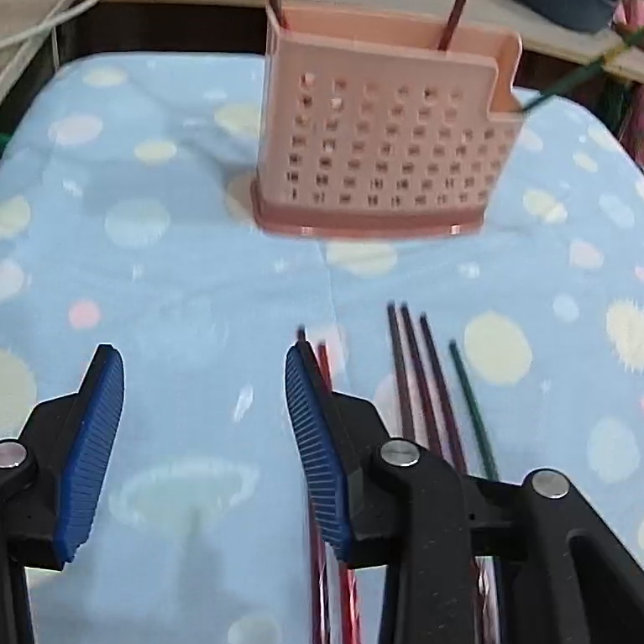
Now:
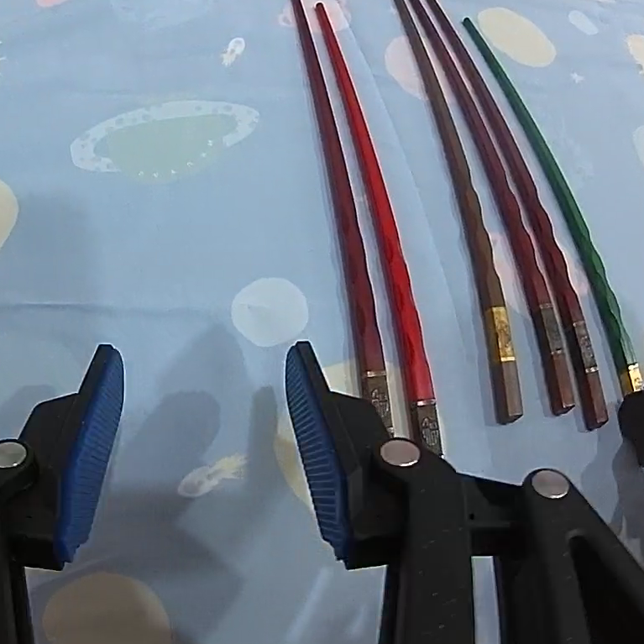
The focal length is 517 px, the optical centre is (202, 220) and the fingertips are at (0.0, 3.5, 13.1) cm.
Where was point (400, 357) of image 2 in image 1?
out of view
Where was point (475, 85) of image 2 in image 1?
[447, 424]
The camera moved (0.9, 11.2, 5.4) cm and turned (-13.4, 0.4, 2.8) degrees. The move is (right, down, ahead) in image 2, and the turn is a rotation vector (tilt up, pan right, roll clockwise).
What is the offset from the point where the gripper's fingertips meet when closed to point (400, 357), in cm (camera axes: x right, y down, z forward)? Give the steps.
Match in image 1: out of view, so can't triangulate
Depth ≈ 15.2 cm
Right of the camera ≈ 6.3 cm
Down from the camera ≈ 4.4 cm
From the fingertips = (right, down, depth) - fingertips = (6.3, 4.4, 15.2) - (0.0, 3.5, 13.1) = (6.3, 0.9, 2.1) cm
Between the fingers? no
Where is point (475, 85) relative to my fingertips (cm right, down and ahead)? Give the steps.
Match in image 1: (447, 424)
Lens distortion: too large to triangulate
Depth ≈ 21.9 cm
Right of the camera ≈ 13.2 cm
Down from the camera ≈ -6.5 cm
From the fingertips = (right, down, depth) - fingertips = (13.2, -6.5, 21.9) - (0.0, 3.5, 13.1) = (13.2, -10.0, 8.8) cm
Between the fingers? no
